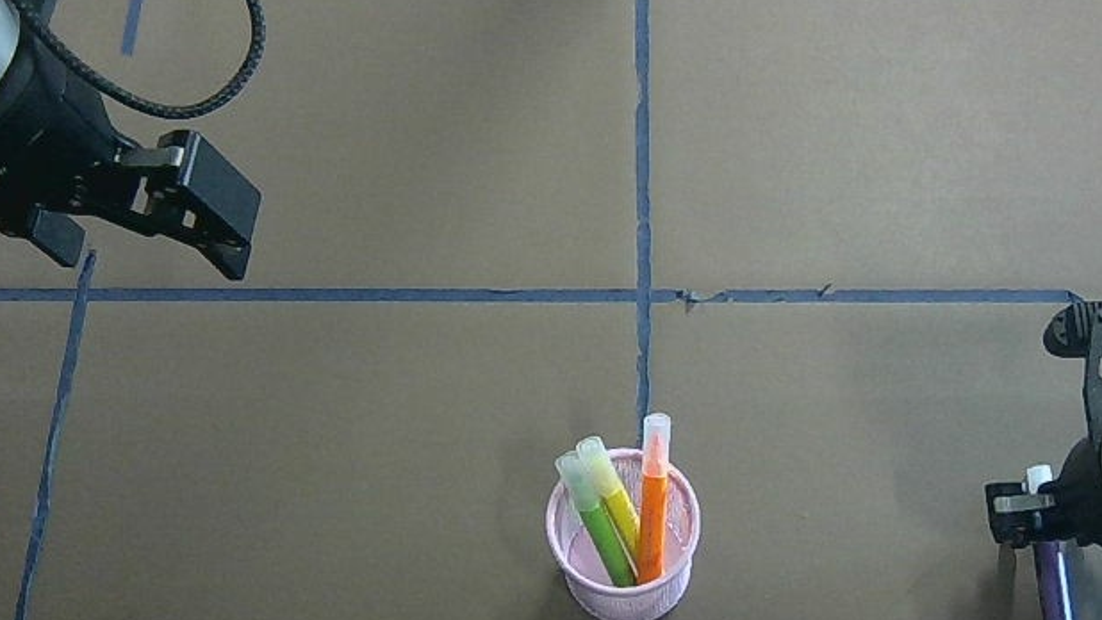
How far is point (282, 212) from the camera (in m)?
0.924
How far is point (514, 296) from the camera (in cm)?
89.5
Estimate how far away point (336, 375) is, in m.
0.873
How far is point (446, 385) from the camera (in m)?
0.872
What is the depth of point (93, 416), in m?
0.856
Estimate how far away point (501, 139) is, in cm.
94.4
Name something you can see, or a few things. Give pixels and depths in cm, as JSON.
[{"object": "yellow highlighter pen", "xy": [607, 476], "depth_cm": 75.0}, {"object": "green highlighter pen", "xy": [573, 473], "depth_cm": 73.6}, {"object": "orange highlighter pen", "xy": [653, 465], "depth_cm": 74.1}, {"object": "pink mesh pen holder", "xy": [626, 464], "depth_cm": 75.8}]
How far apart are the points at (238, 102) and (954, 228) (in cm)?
55.2
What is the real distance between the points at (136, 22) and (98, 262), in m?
0.214
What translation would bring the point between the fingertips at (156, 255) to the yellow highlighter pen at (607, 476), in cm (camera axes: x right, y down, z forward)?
22.5, 11.6, 11.1
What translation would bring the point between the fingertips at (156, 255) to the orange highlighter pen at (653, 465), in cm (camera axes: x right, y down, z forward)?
25.3, 11.0, 10.2
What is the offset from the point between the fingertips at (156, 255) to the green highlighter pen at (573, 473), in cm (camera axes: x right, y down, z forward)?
20.6, 11.4, 9.7
